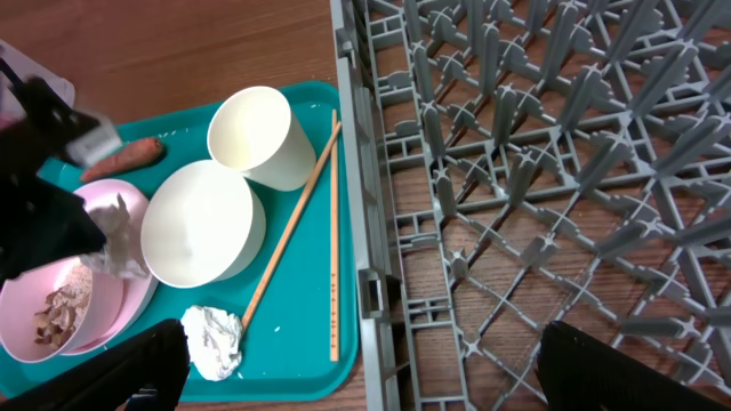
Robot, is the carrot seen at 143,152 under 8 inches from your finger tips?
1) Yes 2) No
2)
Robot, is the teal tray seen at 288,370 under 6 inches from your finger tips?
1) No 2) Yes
1)
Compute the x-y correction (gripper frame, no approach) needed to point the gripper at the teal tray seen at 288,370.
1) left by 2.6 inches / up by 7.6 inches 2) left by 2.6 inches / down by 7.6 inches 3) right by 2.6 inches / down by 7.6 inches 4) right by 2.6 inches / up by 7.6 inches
2)
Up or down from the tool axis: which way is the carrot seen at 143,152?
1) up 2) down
2)
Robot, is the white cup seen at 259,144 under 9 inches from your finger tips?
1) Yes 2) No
2)
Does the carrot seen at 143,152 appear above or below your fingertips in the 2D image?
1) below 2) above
2)
